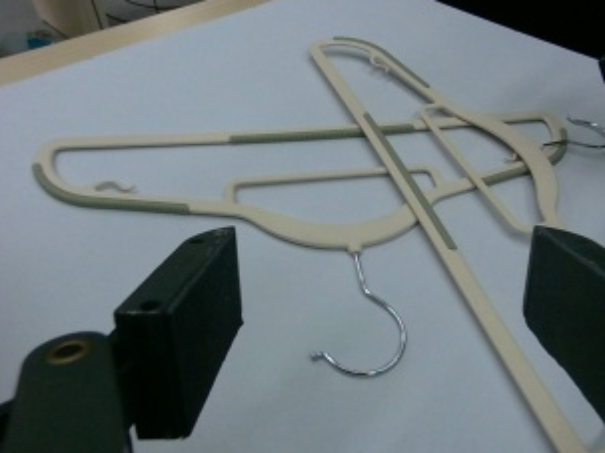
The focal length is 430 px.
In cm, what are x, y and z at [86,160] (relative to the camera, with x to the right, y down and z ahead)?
(-15.3, -4.7, 32.7)

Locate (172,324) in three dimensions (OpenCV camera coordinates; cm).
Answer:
(-2.0, 1.5, 7.1)

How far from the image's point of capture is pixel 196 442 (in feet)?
0.651

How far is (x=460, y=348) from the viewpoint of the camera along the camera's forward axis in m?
0.227

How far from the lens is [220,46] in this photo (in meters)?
0.449

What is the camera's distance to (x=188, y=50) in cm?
44.3

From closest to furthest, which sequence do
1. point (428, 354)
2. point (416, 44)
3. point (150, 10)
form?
point (428, 354), point (416, 44), point (150, 10)

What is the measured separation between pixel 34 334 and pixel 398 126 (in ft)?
0.920

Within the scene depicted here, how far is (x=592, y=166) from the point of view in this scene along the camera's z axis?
12.94 inches

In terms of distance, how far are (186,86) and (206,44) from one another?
8.3 centimetres

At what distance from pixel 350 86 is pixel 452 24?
202 mm

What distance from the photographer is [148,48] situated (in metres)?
0.442

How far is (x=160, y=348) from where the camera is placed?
71 millimetres

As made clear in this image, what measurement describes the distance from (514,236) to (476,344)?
0.091m

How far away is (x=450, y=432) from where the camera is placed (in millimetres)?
198

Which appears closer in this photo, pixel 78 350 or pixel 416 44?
pixel 78 350

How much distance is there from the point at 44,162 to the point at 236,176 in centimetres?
13.2

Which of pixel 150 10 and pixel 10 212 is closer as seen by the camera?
pixel 10 212

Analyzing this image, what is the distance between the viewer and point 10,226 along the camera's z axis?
28.5cm

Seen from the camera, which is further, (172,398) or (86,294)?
(86,294)

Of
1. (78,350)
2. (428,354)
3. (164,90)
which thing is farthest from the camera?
(164,90)

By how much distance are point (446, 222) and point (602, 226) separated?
0.115 meters

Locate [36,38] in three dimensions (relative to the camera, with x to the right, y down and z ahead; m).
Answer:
(-1.027, -0.733, 1.793)
